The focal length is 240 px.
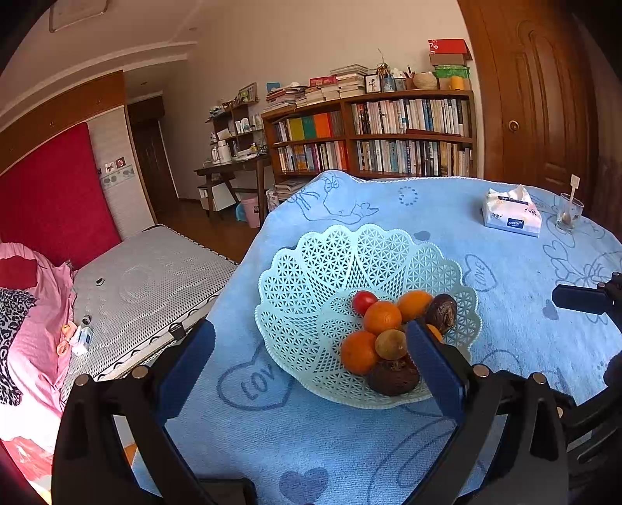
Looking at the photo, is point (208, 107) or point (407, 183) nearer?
point (407, 183)

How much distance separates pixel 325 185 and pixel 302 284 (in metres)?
0.23

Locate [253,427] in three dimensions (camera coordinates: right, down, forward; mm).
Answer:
(-41, 131, 143)

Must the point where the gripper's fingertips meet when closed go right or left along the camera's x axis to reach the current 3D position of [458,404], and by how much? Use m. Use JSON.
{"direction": "right", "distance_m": 0.050}

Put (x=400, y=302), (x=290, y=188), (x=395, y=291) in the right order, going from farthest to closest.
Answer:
(x=290, y=188)
(x=395, y=291)
(x=400, y=302)

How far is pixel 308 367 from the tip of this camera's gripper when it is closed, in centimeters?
8.2

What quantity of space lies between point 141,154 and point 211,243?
372.1 cm

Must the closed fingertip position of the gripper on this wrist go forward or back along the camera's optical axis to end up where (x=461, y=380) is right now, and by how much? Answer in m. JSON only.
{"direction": "back", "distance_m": 0.070}

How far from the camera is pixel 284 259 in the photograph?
10.06 inches

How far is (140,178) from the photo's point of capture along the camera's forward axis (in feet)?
8.78

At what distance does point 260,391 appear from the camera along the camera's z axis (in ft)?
0.55

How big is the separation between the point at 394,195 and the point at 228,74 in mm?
2770

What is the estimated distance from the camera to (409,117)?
114.5 centimetres

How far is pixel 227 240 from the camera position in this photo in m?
2.37

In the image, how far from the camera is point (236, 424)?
142 millimetres

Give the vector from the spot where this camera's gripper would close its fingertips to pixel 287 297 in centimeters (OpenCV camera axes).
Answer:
(-2.2, 0.9, 11.4)

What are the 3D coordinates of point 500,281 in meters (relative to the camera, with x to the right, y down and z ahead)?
(0.265, 0.038, 0.251)

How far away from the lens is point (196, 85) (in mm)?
2577

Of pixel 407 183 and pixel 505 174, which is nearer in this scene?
pixel 407 183

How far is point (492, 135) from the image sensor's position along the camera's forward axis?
0.97 meters

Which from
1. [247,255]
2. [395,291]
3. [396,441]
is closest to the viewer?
[396,441]

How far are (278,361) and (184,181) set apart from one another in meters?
5.03

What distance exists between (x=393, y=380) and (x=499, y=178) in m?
1.54

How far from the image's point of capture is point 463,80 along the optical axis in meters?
0.79

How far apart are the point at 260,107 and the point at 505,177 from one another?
2228 millimetres

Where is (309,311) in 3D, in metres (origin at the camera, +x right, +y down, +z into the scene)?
(0.001, 0.061, 0.252)

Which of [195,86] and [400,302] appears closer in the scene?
[400,302]
